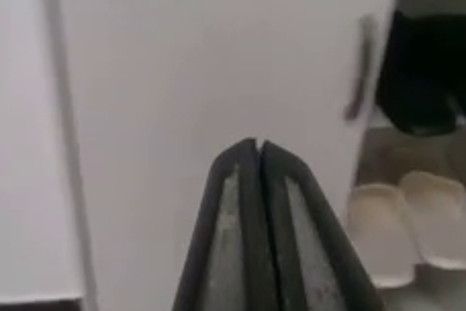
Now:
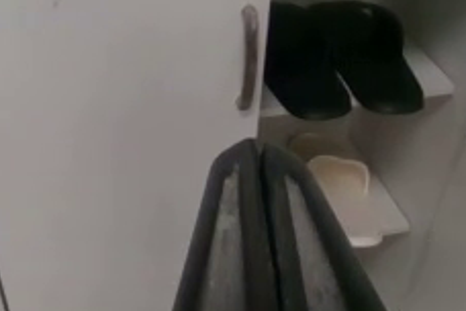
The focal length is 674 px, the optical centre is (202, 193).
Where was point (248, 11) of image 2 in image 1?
[366, 20]
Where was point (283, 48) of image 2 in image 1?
[390, 58]
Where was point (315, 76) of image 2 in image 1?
[422, 91]
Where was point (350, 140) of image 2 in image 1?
[446, 158]
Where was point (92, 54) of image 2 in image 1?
[207, 52]
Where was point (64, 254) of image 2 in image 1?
[156, 247]
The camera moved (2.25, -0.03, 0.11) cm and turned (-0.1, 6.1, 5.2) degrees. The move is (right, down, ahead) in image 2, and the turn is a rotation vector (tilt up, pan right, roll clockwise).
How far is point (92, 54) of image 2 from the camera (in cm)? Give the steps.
In image 1: (207, 52)
Lens distortion: small
Corrected for the turn = (207, 52) rotated by (0.1, -6.1, -5.2) degrees = (122, 53)
Parallax in x = 122 − 92 = 30 px
Pixels from centre = 122 − 202 = -80 px
Depth = (focal length × move right − pixels from centre × move ahead) ÷ parallax = (674 × 2.25 − (-80) × 0.11) ÷ 30 = (1516.5 − (-8.8)) ÷ 30 = 1525.3 ÷ 30 = 50.8 cm
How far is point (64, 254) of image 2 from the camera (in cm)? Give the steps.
In image 1: (156, 247)
Lens distortion: small
Corrected for the turn = (156, 247) rotated by (0.1, -6.1, -5.2) degrees = (88, 254)
Parallax in x = 88 − 64 = 24 px
Pixels from centre = 88 − 202 = -114 px
Depth = (focal length × move right − pixels from centre × move ahead) ÷ parallax = (674 × 2.25 − (-114) × 0.11) ÷ 24 = (1516.5 − (-12.54)) ÷ 24 = 1529.04 ÷ 24 = 63.7 cm
